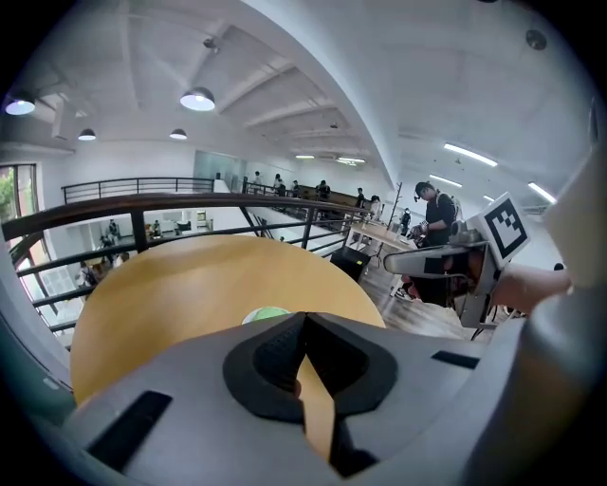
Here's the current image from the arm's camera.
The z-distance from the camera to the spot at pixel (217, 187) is 4.88 metres.
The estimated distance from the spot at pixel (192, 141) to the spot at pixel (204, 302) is 6.34 metres.
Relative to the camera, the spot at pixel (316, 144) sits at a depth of 5.65 metres.
